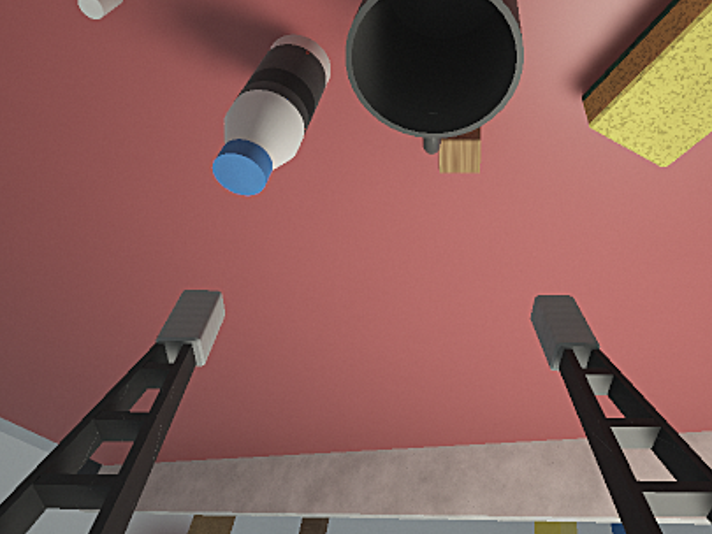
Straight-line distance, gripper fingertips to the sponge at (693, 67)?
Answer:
approx. 26.2 cm
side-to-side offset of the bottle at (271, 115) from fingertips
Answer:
left: 6.1 cm
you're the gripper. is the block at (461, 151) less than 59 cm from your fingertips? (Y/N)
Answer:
Y
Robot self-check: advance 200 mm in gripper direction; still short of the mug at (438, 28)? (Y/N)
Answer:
Y
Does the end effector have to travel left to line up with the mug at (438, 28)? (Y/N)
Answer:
N
